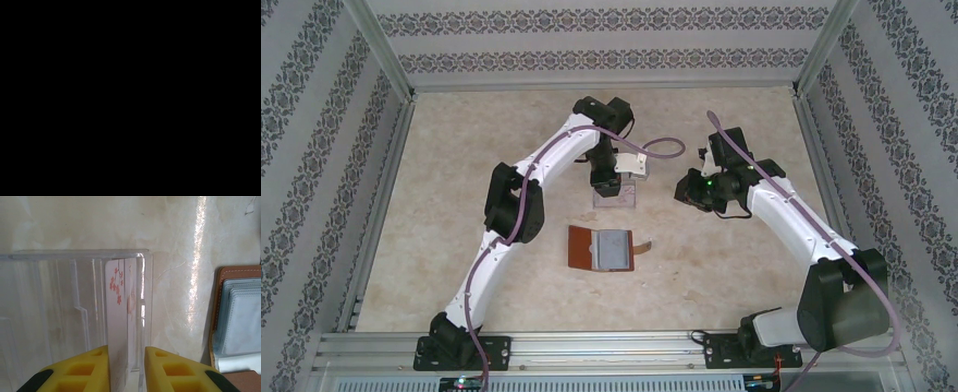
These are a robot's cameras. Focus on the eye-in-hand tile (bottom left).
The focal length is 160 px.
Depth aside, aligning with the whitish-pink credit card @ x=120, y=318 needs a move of 5 mm to the left and 23 mm up.
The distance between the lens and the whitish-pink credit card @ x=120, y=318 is 86 mm.
